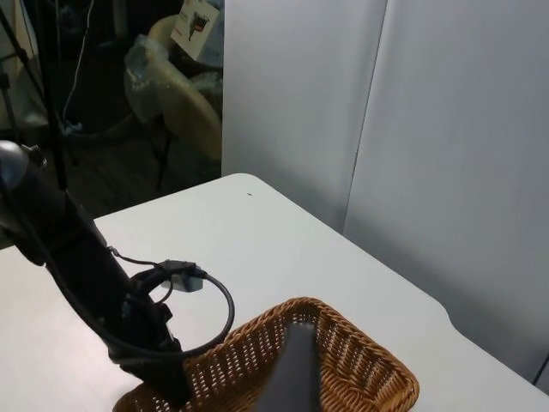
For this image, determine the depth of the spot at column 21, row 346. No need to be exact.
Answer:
The spot at column 21, row 346 sits about 67 cm away.
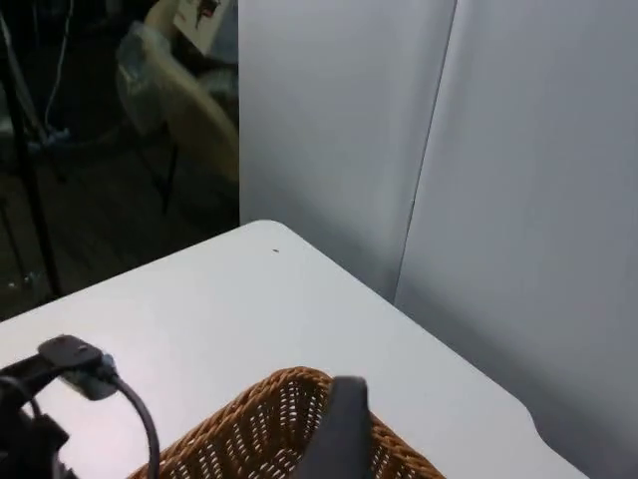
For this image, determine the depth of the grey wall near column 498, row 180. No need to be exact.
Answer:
The grey wall near column 498, row 180 sits about 72 cm away.
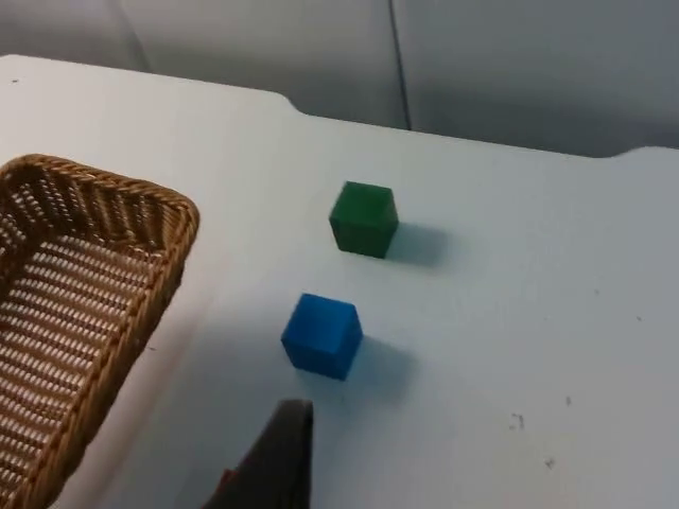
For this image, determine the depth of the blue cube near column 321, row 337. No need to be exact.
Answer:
The blue cube near column 321, row 337 sits about 54 cm away.
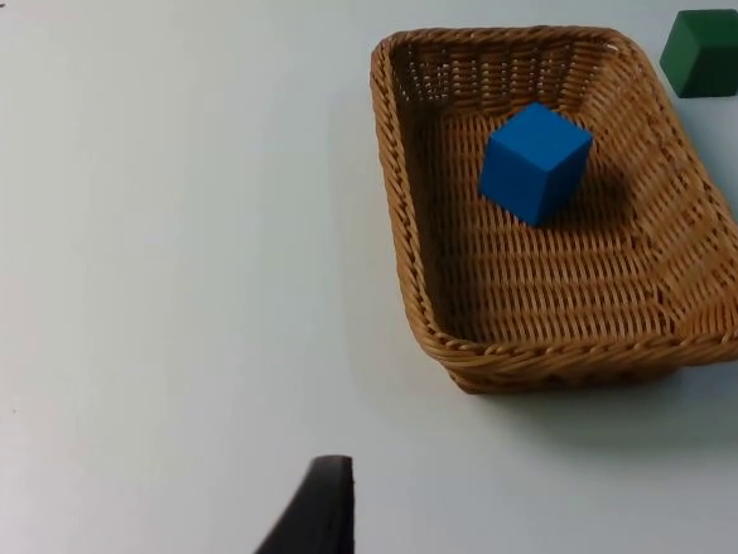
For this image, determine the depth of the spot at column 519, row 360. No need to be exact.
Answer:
The spot at column 519, row 360 sits about 40 cm away.
